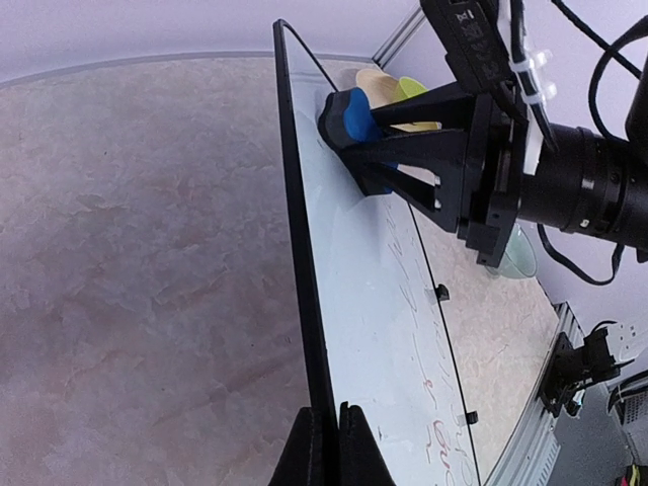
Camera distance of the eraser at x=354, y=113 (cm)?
Around 19.0cm
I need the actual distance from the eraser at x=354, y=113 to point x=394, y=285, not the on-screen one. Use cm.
Around 10.7cm
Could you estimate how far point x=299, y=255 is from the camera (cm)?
Around 12.1cm
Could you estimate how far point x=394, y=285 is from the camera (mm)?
Around 223mm
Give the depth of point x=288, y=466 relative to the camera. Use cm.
Around 6.5cm
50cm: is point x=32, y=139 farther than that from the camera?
No
